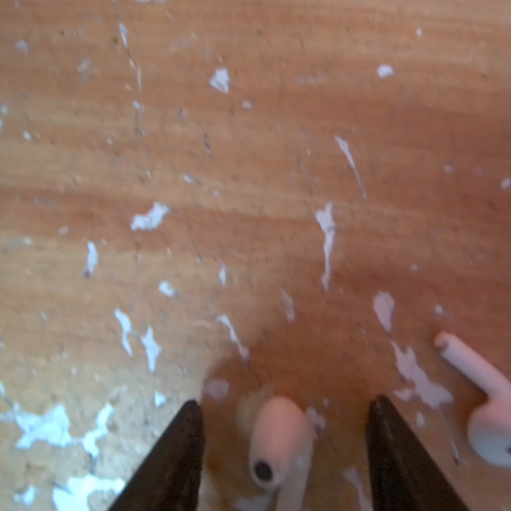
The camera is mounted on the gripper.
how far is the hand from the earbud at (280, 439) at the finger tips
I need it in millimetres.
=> 5 mm
